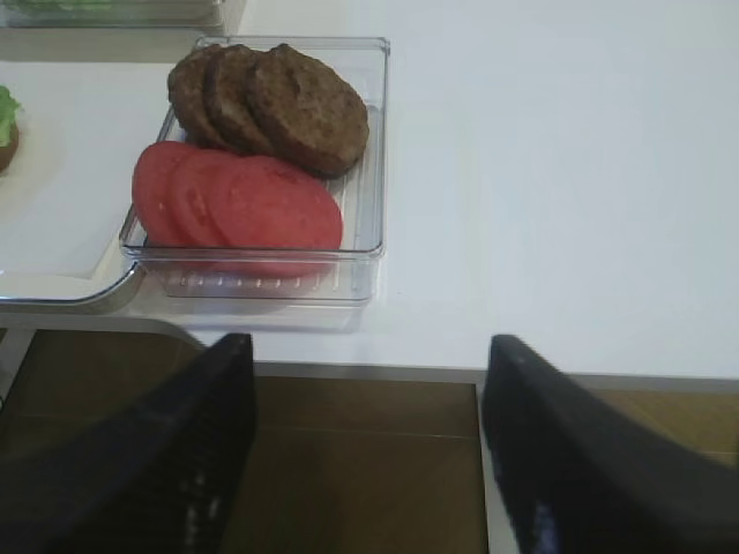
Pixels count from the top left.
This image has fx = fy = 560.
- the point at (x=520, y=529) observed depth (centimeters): 10
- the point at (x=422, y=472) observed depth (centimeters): 116
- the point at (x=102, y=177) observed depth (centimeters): 38
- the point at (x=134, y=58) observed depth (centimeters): 46
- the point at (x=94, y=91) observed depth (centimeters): 43
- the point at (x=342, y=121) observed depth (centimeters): 38
